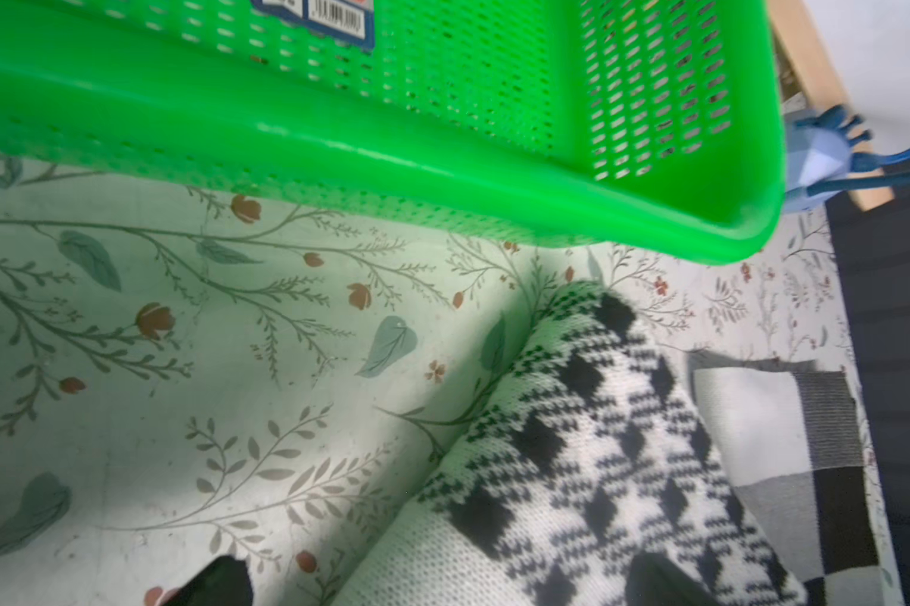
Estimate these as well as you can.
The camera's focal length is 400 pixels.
In the wrist cam, what up/down offset separates the end effector's pointing axis from the basket @ (x=551, y=118)?
up by 9.4 cm
Horizontal alignment with the basket @ (x=551, y=118) requires moving which way, left or right?
right
how much further forward from the jaw tips to the basket @ (x=551, y=118)
about 21.5 cm
